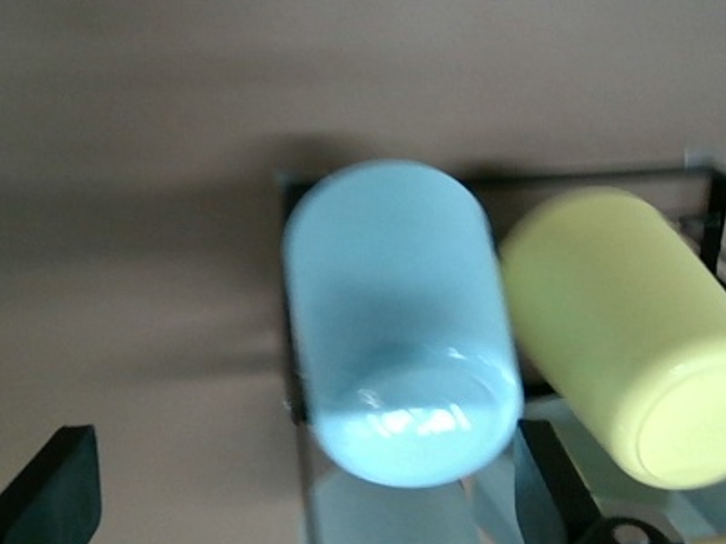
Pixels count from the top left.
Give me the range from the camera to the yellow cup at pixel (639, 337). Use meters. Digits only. 0.214
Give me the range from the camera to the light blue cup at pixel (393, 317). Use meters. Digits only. 0.202
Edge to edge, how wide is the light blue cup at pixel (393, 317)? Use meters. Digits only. 0.067
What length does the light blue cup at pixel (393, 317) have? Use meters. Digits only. 0.107
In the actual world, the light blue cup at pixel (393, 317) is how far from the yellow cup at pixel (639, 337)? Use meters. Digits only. 0.077
